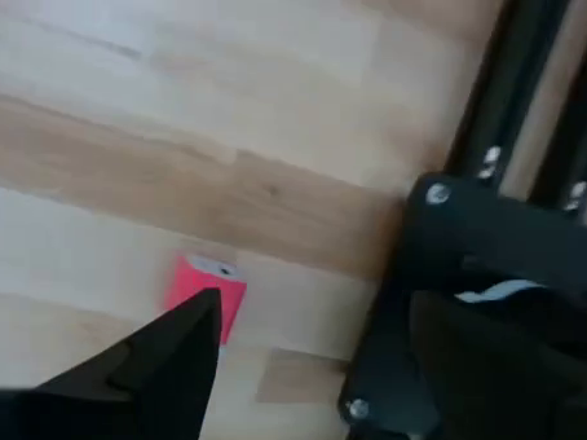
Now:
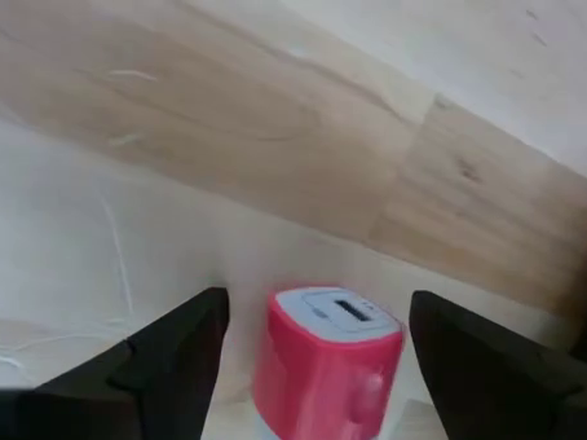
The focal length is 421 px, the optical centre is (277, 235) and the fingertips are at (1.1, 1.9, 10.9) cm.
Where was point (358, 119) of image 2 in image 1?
[193, 168]
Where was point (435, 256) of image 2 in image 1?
[267, 246]
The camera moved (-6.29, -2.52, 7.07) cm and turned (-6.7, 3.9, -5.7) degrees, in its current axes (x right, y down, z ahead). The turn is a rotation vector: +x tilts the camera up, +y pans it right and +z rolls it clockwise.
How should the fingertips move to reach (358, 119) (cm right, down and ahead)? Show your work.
Match in image 1: (193, 168)
Lens distortion: small
Corrected for the turn = (193, 168) rotated by (6.7, -3.9, 5.7) degrees = (170, 105)
Shift in x = 170 - 358 = -188 px
Pixels from centre = 170 - 277 = -107 px
Depth = (focal length × move right - pixels from centre × move ahead) / shift = (421 × (-6.29) - (-107) × 7.07) / (-188) = (-2648.09 - (-756.49)) / (-188) = -1891.6 / (-188) = 10.1 cm
Right of the camera = (x - centre x) × depth / focal length = (358 - 277) × 10.1 / 421 = 1.9 cm
Down from the camera = (y - centre y) × depth / focal length = (119 - 235) × 10.1 / 421 = -2.8 cm
Offset = (right, down, depth) - fingertips = (1.9, -2.8, 10.1) - (1.1, 1.9, 10.9) = (0.8, -4.7, -0.8) cm
Would the fingertips close on that exact spot? no
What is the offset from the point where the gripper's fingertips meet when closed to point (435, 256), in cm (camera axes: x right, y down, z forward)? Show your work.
Match in image 1: (267, 246)
Lens distortion: small
Corrected for the turn = (267, 246) rotated by (6.7, -3.9, 5.7) degrees = (240, 194)
Shift in x = 240 - 435 = -195 px
Pixels from centre = 240 - 277 = -37 px
Depth = (focal length × move right - pixels from centre × move ahead) / shift = (421 × (-6.29) - (-37) × 7.07) / (-195) = (-2648.09 - (-261.59)) / (-195) = -2386.5 / (-195) = 12.2 cm
Right of the camera = (x - centre x) × depth / focal length = (435 - 277) × 12.2 / 421 = 4.6 cm
Down from the camera = (y - centre y) × depth / focal length = (256 - 235) × 12.2 / 421 = 0.6 cm
Offset = (right, down, depth) - fingertips = (4.6, 0.6, 12.2) - (1.1, 1.9, 10.9) = (3.5, -1.3, 1.3) cm
Would the fingertips close on that exact spot? no
